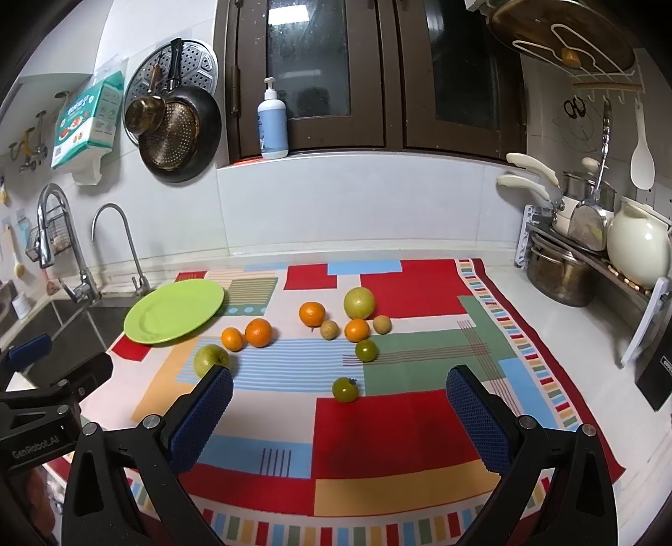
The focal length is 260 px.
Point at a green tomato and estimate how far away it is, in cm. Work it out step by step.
Position in the image: (344, 389)
Opposite edges: (332, 389), (358, 389)
Size in the image = 358 - 332 = 26 px
Real size ~ 2.8 cm
Depth = focal length * real size / size in the image = 260 * 2.8 / 26 = 28.0 cm
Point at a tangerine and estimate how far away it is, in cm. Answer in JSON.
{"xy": [257, 332], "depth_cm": 33.8}
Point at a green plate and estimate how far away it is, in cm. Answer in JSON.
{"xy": [178, 308], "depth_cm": 43.7}
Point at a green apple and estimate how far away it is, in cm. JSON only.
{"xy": [211, 355], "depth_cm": 27.5}
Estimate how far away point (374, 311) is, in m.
0.422
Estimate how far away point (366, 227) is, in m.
0.541
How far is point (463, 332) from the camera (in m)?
0.358
